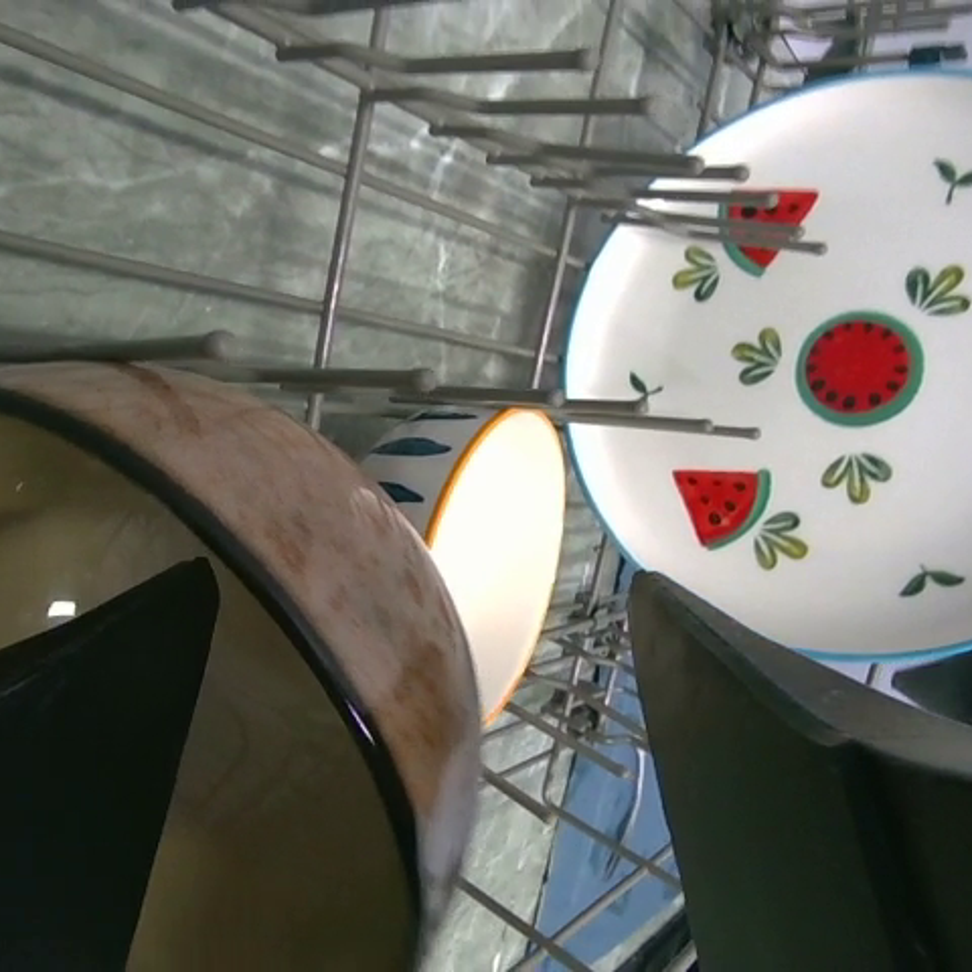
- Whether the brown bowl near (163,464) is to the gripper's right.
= No.
